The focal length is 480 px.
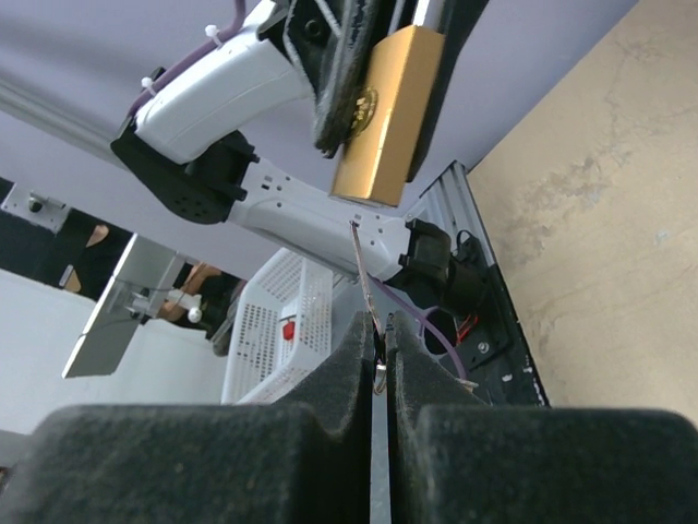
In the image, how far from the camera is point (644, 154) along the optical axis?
0.499 metres

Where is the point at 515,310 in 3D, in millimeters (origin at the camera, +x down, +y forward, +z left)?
(60, 572, -206)

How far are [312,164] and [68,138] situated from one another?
1.233 feet

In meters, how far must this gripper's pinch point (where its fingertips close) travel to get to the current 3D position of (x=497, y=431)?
0.117

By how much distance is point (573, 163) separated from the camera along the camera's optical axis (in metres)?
0.586

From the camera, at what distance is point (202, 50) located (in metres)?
0.367

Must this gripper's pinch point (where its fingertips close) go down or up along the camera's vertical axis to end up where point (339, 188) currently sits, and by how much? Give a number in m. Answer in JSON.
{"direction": "up", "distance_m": 0.039}

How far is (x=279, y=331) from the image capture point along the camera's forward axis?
3.650 feet

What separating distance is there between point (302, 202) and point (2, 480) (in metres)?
2.675

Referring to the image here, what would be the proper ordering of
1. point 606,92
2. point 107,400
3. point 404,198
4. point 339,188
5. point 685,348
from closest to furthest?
1. point 339,188
2. point 685,348
3. point 606,92
4. point 404,198
5. point 107,400

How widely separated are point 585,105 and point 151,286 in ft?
3.599

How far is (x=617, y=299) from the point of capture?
455 millimetres

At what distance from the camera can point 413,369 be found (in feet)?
0.308

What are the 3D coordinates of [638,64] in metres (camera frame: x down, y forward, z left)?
(-0.244, 0.559, -0.359)

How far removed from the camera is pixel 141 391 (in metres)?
2.636

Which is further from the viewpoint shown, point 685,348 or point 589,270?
point 589,270

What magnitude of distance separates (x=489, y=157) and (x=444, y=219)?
0.403 feet

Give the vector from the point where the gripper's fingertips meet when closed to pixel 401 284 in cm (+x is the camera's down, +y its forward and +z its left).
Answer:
(0.9, 41.2, -5.3)

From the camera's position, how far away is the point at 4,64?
72.0cm

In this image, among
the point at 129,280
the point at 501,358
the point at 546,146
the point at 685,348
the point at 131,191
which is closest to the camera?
the point at 685,348

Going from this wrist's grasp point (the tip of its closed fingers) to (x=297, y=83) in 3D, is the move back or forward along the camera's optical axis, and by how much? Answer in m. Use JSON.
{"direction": "forward", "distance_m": 0.186}

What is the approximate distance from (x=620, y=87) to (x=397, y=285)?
1.230 ft

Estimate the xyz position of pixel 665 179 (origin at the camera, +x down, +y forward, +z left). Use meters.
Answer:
(-0.085, 0.463, -0.327)

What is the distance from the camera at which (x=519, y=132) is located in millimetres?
711

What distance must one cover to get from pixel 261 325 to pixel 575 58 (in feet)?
2.681

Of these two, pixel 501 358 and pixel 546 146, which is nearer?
pixel 501 358

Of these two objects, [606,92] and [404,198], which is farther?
[404,198]
